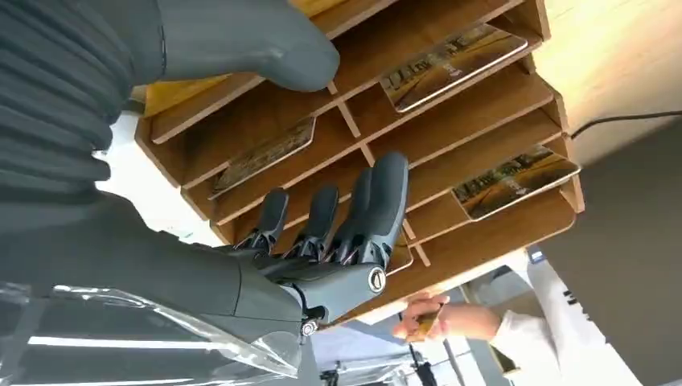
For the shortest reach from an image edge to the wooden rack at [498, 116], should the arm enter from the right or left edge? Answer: Right.
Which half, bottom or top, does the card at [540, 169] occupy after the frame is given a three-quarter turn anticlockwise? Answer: Bottom.
